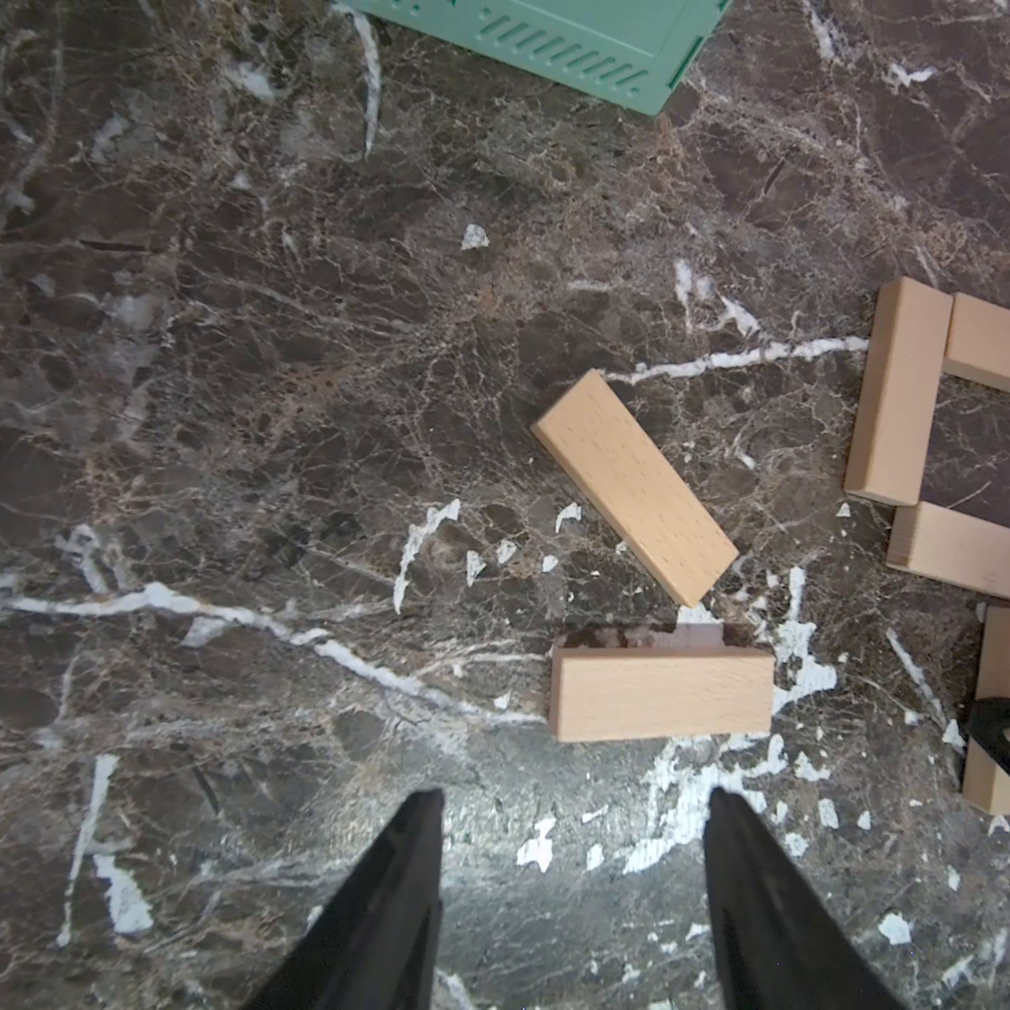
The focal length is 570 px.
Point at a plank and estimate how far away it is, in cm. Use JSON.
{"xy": [591, 433], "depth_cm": 20.7}
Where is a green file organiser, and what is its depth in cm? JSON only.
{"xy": [613, 47], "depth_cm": 19.5}
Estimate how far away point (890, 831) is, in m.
0.265
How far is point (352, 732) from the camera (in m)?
0.197
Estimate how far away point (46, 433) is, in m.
0.172
